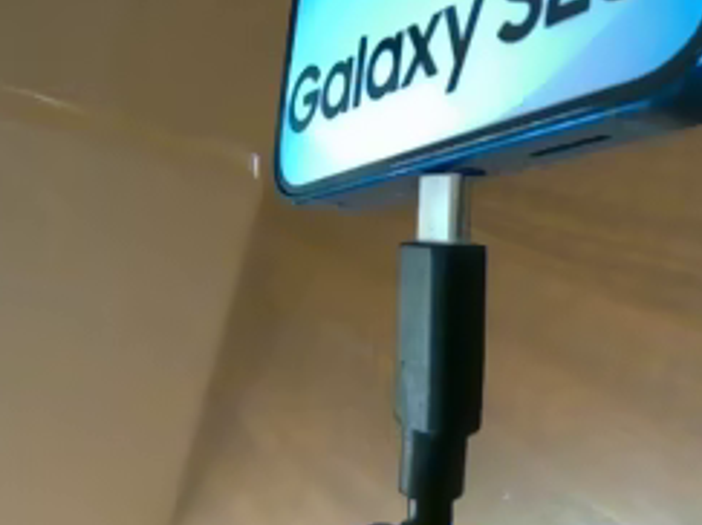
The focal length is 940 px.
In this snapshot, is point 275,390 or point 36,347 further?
point 36,347

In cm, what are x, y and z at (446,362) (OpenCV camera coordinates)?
(0.9, 1.0, 9.1)

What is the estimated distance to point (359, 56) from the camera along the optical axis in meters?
0.104

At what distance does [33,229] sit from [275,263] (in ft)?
0.690

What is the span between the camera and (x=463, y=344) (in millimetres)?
92

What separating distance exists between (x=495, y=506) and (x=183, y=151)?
0.495m

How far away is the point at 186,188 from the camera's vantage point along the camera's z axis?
880 mm

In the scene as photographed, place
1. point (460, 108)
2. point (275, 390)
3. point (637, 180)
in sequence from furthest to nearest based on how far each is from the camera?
1. point (275, 390)
2. point (637, 180)
3. point (460, 108)

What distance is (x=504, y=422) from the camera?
50.9 cm

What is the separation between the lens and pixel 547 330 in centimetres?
49.3

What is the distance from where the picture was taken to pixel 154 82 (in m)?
0.849

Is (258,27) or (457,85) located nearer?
(457,85)

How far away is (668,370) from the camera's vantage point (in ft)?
1.351

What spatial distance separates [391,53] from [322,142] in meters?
0.016

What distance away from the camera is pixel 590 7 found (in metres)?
0.072

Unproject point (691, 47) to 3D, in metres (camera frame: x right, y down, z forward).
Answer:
(0.024, -0.015, 0.063)

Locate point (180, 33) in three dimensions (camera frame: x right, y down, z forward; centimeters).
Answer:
(-14.9, -20.5, 84.8)

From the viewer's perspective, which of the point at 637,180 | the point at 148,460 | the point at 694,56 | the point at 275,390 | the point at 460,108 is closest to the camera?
the point at 694,56

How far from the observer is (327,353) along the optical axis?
71.4 cm

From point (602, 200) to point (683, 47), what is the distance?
42.6 cm

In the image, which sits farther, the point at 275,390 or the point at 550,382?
the point at 275,390

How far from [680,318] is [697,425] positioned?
49 mm

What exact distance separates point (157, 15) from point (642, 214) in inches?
21.09
